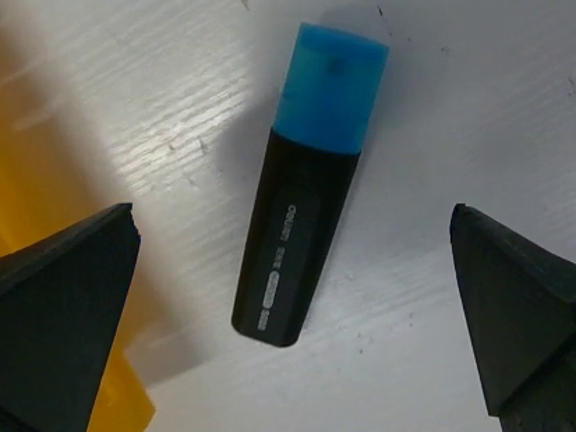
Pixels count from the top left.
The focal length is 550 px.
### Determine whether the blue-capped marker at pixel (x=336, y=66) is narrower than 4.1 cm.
Yes.

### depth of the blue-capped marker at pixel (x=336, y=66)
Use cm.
14.9 cm.

